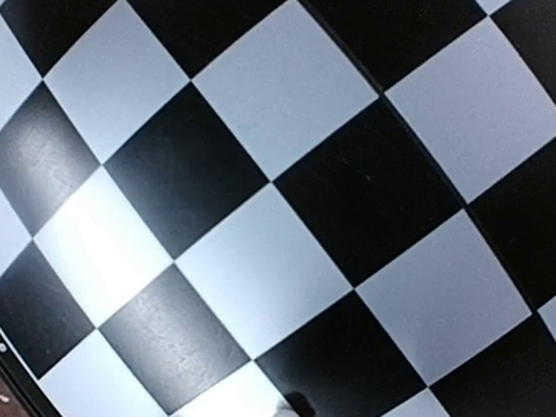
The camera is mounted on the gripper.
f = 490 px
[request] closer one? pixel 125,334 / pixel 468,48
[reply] pixel 468,48
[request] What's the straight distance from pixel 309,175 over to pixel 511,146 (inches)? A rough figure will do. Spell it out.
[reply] two inches
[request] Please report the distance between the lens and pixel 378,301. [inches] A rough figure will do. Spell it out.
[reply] four inches
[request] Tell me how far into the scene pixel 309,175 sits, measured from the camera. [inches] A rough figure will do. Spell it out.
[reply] four inches
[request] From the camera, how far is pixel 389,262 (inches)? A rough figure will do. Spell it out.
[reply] four inches
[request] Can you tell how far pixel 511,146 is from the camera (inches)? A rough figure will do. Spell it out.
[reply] four inches
